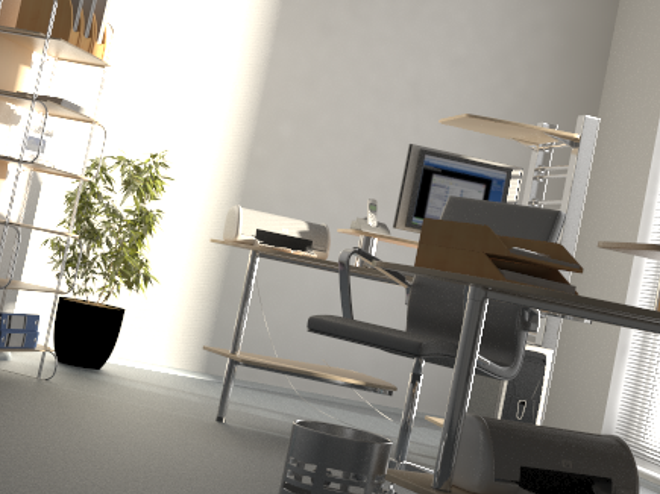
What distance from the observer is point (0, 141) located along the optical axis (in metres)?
5.82

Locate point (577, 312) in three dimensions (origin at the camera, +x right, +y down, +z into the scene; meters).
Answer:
(0.52, 0.14, 2.81)

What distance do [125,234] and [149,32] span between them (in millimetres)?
1223

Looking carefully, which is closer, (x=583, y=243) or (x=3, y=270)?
(x=3, y=270)

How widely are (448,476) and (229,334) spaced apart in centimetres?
453

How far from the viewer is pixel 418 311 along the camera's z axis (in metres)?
4.75

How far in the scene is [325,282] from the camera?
7.41 meters

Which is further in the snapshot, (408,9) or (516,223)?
(408,9)

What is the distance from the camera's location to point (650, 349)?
22.7ft

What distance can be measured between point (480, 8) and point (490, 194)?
2.03 metres

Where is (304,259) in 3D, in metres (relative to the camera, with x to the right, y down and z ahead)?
(-0.10, 0.05, 5.29)

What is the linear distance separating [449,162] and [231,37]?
1915 millimetres

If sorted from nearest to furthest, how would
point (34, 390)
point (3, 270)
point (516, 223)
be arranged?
1. point (516, 223)
2. point (34, 390)
3. point (3, 270)

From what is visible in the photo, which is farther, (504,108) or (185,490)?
(504,108)

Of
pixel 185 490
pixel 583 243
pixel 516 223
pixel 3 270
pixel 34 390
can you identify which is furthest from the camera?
pixel 583 243

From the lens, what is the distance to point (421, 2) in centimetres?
750

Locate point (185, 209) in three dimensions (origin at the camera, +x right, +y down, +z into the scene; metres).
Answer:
(-0.77, -0.20, 7.23)

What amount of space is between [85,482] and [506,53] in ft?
15.2

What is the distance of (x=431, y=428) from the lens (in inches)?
279

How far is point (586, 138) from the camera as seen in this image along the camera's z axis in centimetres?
573

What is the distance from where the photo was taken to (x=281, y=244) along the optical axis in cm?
579

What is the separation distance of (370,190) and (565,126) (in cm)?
121

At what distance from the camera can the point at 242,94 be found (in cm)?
728
